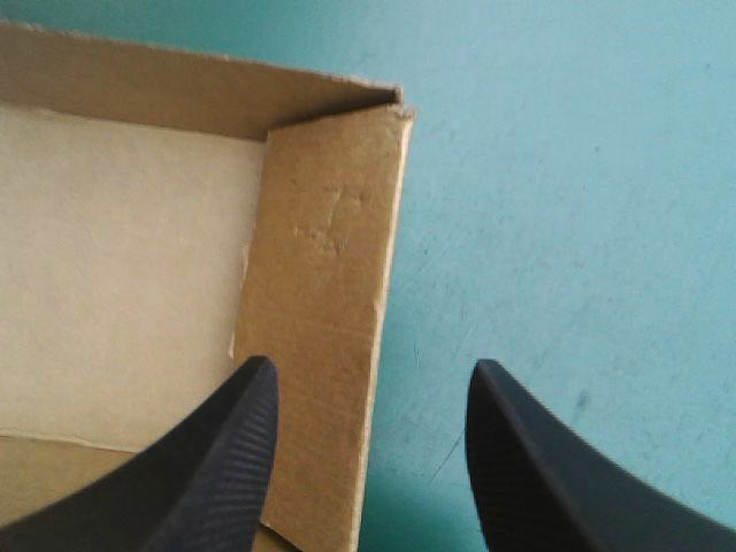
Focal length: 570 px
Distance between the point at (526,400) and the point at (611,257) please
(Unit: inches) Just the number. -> 9.8
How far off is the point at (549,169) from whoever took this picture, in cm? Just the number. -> 32.6
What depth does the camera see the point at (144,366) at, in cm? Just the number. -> 30.1
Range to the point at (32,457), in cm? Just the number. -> 27.5
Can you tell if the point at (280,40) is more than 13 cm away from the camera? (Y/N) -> Y
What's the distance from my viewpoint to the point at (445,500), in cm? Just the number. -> 30.4
